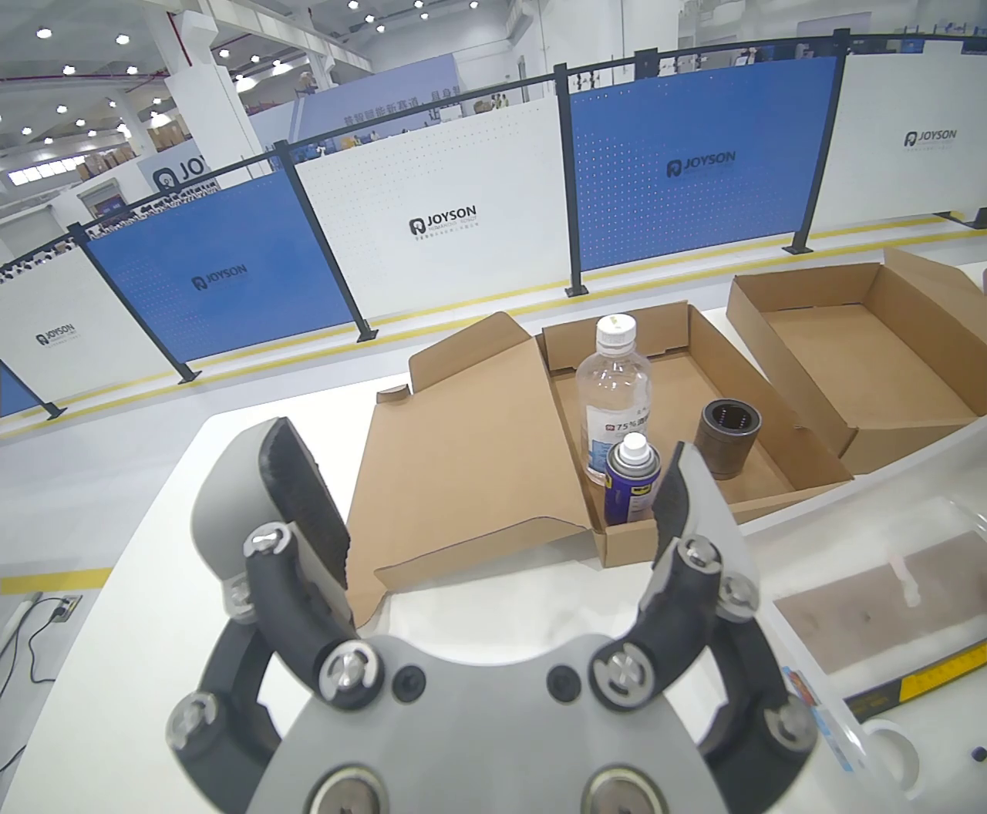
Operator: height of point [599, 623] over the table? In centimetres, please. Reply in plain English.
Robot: It's 0.0 cm up.
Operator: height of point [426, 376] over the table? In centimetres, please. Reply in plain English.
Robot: It's 3.1 cm up.
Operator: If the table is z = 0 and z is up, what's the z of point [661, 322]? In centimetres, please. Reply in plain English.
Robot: Its height is 4.9 cm.
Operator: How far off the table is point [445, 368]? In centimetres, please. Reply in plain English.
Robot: It's 3.8 cm up.
